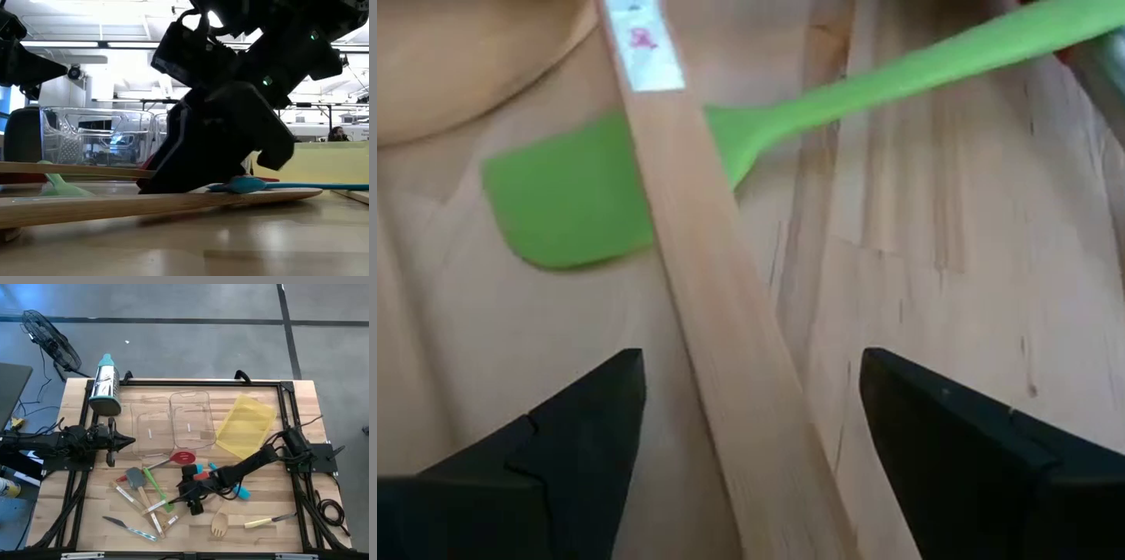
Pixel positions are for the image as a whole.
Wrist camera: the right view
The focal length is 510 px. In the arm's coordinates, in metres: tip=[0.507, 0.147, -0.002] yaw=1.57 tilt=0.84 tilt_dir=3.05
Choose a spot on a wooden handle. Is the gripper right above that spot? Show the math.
Wooden handle: at (703, 296)
Spot straight below the gripper: (762, 366)
Offset right in the picture ≈ -0.014 m
Offset up in the picture ≈ 0.013 m
Picture right, in the arm's axes = (cos(yaw), sin(yaw)) = (cos(1.57), sin(1.57)) = (0.001, 1.000)
Picture up, in the arm's axes = (-sin(yaw), cos(yaw)) = (-1.000, 0.001)
Move = offset right × picture right + offset up × picture up = -0.014 × (0.001, 1.000) + 0.013 × (-1.000, 0.001) = (-0.013, -0.014) m
Goal = tip + move = (0.507, 0.147) + (-0.013, -0.014) = (0.494, 0.133) m
Distance to move = √((-0.013)² + (-0.014)²) = 0.019 m
Lined up (within 0.02 m)? 0.019 < 0.02, so yes
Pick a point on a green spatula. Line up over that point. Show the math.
Green spatula: at (578, 203)
Spot straight below the gripper: (762, 366)
Offset right in the picture ≈ -0.044 m
Offset up in the picture ≈ 0.041 m
Picture right, in the arm's axes = (cos(yaw), sin(yaw)) = (cos(1.57), sin(1.57)) = (0.001, 1.000)
Picture up, in the arm's axes = (-sin(yaw), cos(yaw)) = (-1.000, 0.001)
Move = offset right × picture right + offset up × picture up = -0.044 × (0.001, 1.000) + 0.041 × (-1.000, 0.001) = (-0.041, -0.044) m
Goal = tip + move = (0.507, 0.147) + (-0.041, -0.044) = (0.466, 0.103) m
Distance to move = √((-0.041)² + (-0.044)²) = 0.060 m
Lined up before the move (within 0.02 m)? 0.060 ≥ 0.02, so no
